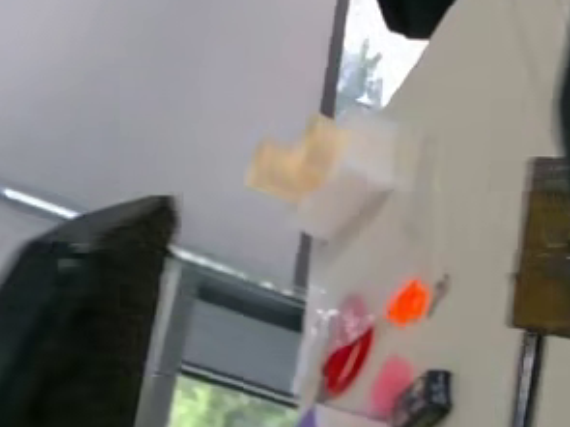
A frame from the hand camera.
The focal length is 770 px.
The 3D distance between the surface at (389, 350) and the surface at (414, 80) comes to 29.9 cm.
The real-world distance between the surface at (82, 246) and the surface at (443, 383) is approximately 41.0 cm.
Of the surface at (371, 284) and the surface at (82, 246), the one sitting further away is the surface at (371, 284).
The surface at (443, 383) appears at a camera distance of 45.9 cm.
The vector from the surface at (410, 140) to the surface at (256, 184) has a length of 15.0 cm.
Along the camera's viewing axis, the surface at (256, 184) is 72.2 cm out.
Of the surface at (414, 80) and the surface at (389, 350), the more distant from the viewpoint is the surface at (414, 80).
